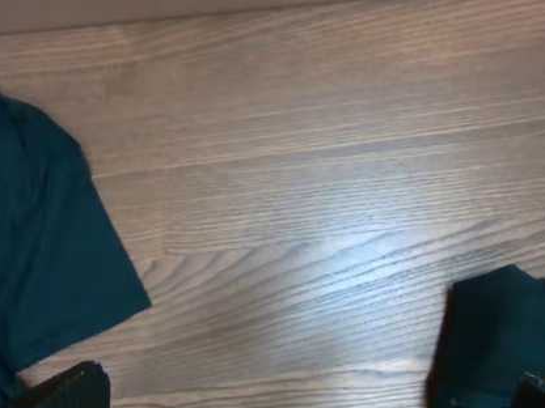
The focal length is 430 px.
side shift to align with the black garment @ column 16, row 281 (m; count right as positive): -0.273
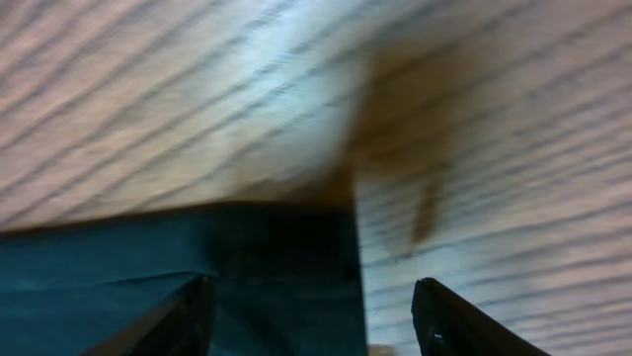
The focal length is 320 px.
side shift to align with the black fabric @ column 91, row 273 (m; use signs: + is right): -0.088
